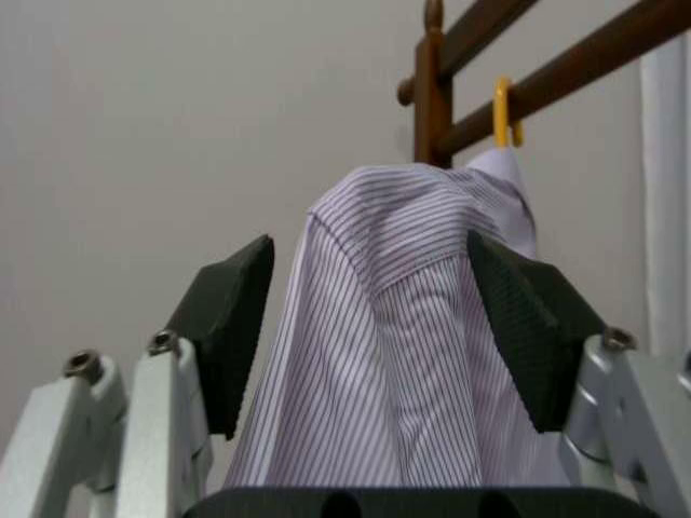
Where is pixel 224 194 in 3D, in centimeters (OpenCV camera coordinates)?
(-15.0, -6.2, 44.2)

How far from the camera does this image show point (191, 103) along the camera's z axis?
1.418 ft

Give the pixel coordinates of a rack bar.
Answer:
(561,76)

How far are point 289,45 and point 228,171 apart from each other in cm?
14.7

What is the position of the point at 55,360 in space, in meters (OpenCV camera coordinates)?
(-0.336, 0.088, 0.404)

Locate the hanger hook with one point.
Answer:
[502, 108]

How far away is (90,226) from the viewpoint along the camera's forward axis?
414 mm

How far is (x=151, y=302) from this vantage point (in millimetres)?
426

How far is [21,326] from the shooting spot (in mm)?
398

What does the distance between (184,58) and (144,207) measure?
0.478 ft

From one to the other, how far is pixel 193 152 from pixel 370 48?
0.261 m

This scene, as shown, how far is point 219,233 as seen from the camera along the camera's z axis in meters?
0.441

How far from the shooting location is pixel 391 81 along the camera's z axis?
49.3 cm

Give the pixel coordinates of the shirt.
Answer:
(400, 325)

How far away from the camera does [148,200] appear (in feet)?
1.395

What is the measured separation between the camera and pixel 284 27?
45.6 centimetres

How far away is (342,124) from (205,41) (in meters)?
0.187
